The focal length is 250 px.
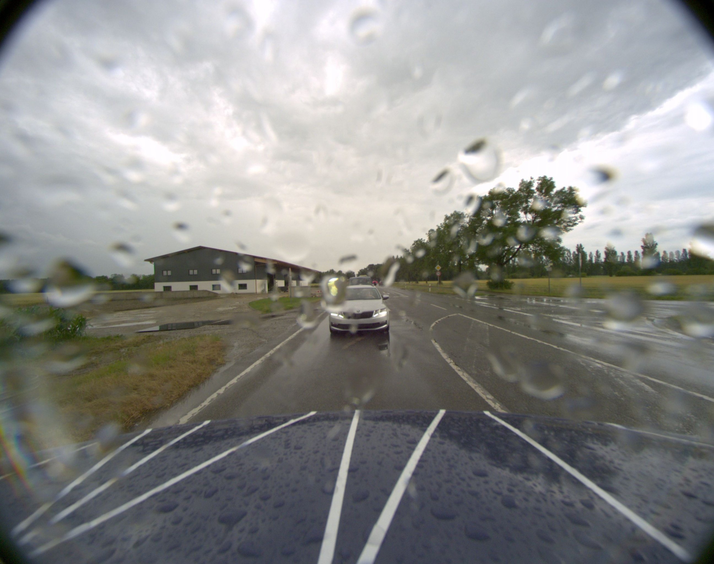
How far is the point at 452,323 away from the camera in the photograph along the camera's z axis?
9197 millimetres

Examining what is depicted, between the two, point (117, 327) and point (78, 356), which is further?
point (117, 327)

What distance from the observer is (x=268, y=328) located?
32.3 feet

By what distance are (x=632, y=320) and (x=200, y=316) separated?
2370 centimetres

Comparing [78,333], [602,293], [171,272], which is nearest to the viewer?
[78,333]

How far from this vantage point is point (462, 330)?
7.94 meters

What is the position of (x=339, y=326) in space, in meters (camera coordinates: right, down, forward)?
(-0.52, 1.14, 6.80)

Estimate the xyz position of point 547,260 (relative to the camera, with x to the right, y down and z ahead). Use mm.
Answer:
(18962, -2487, 25138)

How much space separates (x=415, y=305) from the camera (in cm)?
1574

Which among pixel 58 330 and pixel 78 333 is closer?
pixel 58 330

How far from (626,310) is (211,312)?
26868mm

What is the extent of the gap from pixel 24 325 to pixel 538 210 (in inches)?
1447

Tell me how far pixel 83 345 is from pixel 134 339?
4.52ft

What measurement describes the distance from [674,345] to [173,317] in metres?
24.8

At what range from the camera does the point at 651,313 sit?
38.5 ft

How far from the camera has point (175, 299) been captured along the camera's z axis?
125 feet

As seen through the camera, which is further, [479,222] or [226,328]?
[479,222]

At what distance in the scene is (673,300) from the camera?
17.1 meters

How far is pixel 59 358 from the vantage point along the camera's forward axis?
294 inches

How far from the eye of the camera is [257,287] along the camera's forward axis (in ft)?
182

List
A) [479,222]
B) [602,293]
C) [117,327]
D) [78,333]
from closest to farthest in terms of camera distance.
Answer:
[78,333]
[117,327]
[602,293]
[479,222]

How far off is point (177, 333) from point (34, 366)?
4.77 meters

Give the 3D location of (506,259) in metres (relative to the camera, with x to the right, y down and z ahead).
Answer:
(18.09, -3.11, 30.73)
